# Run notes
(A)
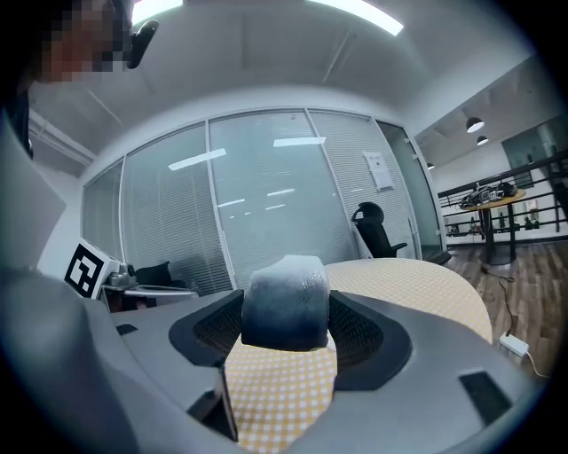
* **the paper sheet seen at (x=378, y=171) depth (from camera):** 1287 millimeters
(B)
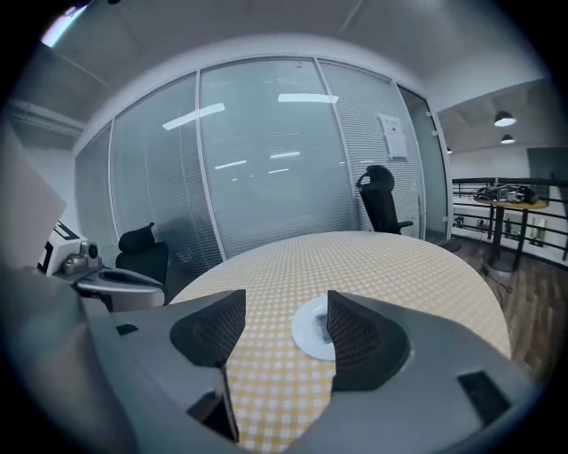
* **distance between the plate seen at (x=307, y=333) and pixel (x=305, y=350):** 33 millimeters
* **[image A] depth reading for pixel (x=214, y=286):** 955 millimeters
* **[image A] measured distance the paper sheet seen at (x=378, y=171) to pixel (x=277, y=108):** 1327 millimeters
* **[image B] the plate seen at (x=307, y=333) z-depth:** 199 millimeters
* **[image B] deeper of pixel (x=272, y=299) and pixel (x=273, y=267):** pixel (x=273, y=267)
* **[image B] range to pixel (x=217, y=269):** 584 millimeters
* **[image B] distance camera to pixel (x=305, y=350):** 169 millimeters
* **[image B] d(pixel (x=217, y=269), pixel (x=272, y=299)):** 383 millimeters
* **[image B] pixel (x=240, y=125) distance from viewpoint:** 814 millimeters
